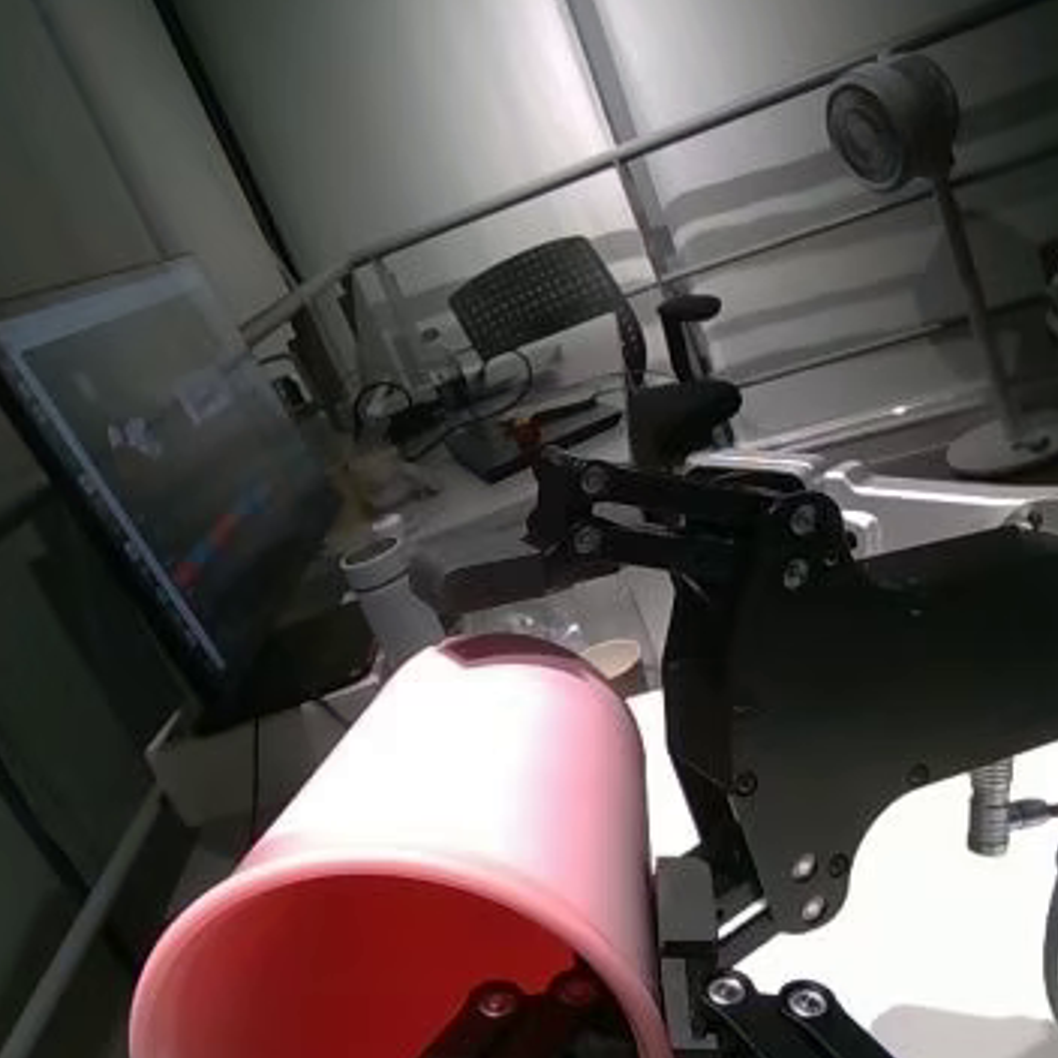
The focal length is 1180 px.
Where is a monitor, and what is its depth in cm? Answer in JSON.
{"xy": [139, 395], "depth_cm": 110.6}
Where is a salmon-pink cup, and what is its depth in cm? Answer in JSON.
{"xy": [464, 846], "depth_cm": 13.3}
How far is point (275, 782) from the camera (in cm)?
118.8
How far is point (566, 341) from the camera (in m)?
2.970
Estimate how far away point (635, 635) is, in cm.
112.9
